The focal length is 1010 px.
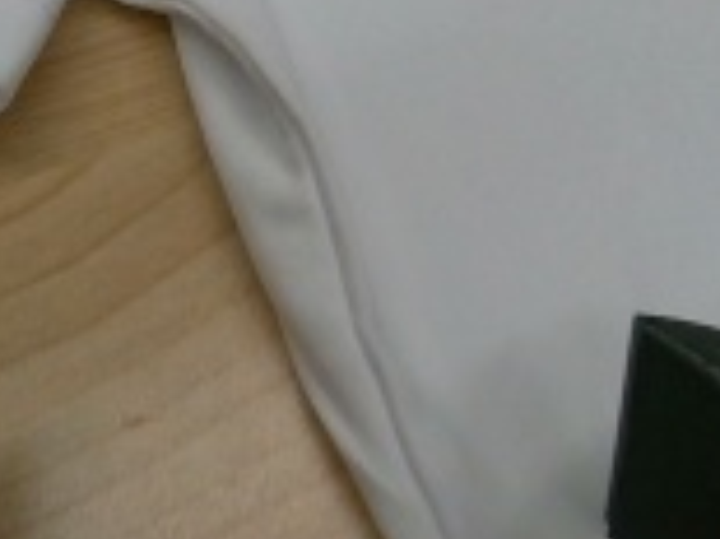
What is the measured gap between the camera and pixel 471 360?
0.12 meters

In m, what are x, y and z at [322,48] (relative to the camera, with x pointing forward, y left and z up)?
(0.142, 0.006, 0.030)

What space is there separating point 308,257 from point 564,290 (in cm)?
3.0

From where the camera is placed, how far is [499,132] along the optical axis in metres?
0.14

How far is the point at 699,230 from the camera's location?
128 mm

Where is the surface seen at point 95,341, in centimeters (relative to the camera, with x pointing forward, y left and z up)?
(11.5, 3.1, -0.8)

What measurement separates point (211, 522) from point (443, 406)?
29mm

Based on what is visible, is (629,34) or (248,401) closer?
(248,401)

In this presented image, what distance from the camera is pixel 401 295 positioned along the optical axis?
122mm

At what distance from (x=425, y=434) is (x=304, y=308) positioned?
20mm

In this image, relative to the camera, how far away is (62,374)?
112mm

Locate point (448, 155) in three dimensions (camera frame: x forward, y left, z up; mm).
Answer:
(134, -11, 14)

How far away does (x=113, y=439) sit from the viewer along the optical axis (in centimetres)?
10.9

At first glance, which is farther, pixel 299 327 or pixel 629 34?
pixel 629 34

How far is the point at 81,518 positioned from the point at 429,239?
0.175 feet

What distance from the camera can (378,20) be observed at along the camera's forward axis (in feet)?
0.48

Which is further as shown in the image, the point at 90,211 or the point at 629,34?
the point at 629,34

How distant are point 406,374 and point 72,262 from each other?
0.139 feet

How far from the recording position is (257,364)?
4.54 inches

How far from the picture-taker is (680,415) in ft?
0.29
